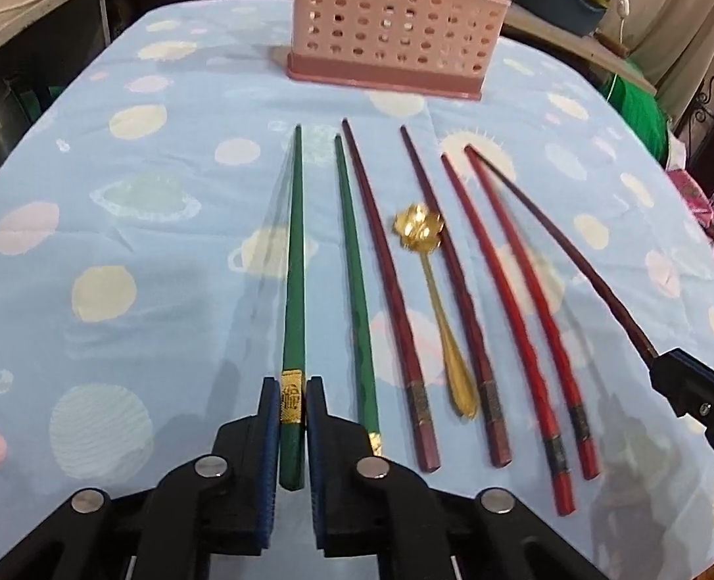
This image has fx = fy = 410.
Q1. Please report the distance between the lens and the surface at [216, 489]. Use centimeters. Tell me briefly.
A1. About 6.6 centimeters from the camera.

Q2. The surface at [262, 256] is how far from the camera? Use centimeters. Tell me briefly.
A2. Close to 20.0 centimeters.

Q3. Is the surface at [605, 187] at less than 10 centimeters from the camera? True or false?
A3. false

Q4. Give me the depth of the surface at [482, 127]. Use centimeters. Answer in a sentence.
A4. It's roughly 31.3 centimeters from the lens.

